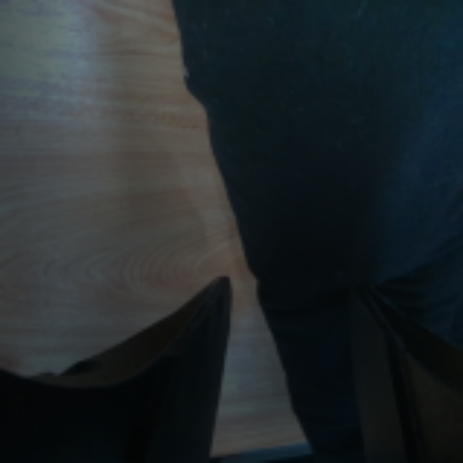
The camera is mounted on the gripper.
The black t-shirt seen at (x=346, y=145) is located 6cm from the end effector's fingertips.
